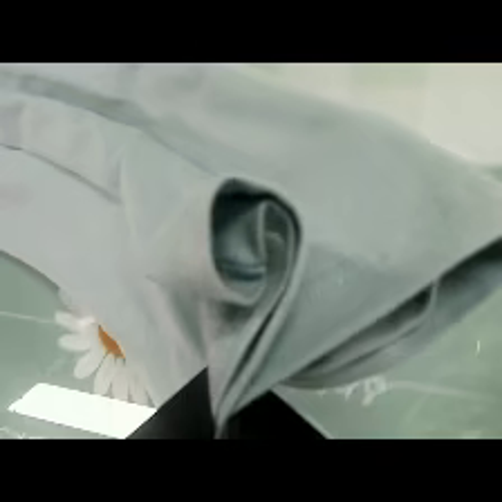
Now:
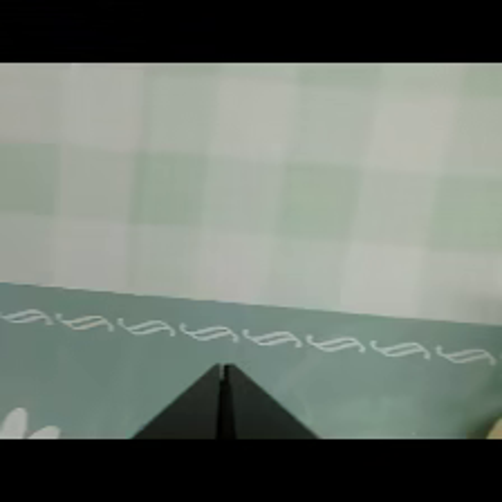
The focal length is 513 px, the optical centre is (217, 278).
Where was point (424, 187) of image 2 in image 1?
out of view
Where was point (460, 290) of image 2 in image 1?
out of view
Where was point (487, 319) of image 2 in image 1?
out of view
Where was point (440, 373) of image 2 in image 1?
out of view
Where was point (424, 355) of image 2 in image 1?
out of view
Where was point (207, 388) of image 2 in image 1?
on the gripper
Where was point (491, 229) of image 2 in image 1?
out of view
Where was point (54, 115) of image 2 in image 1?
out of view
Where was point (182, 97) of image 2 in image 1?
out of view
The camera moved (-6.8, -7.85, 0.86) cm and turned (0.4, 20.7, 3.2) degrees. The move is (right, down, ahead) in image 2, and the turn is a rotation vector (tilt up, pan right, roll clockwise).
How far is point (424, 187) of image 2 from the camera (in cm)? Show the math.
In image 1: out of view, so can't triangulate
Estimated depth ≈ 27.9 cm
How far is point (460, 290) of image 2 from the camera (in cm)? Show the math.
In image 1: out of view, so can't triangulate
Estimated depth ≈ 29.1 cm
